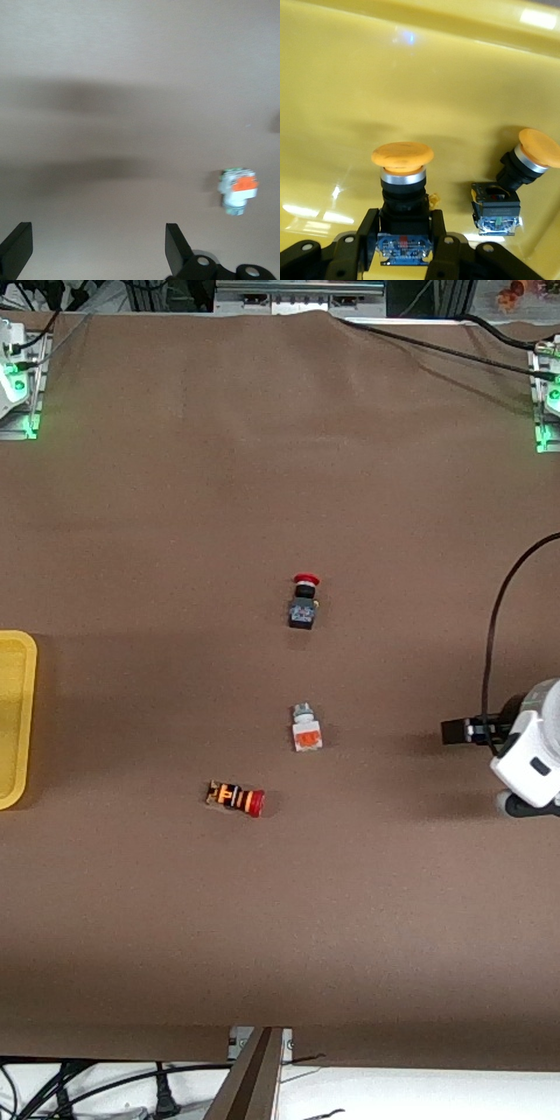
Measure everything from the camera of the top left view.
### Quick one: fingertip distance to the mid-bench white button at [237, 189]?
223 millimetres, roughly.

